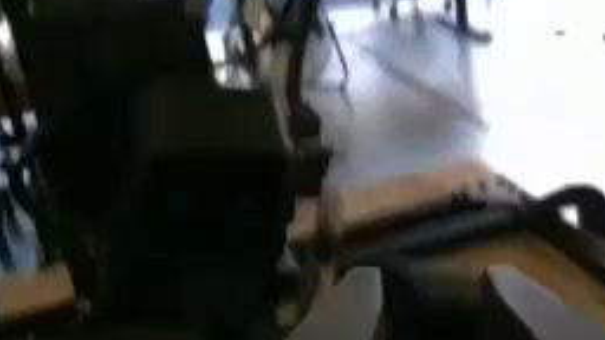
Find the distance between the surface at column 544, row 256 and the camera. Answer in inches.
About 25.2 in.
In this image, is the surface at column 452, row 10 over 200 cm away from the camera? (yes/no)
yes
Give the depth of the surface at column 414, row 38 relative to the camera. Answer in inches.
The surface at column 414, row 38 sits about 174.7 in away.
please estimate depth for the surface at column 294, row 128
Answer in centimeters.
23.4 cm from the camera.
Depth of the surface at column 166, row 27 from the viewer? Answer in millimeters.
Depth: 266 mm.
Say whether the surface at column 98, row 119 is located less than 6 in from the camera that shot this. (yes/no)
no
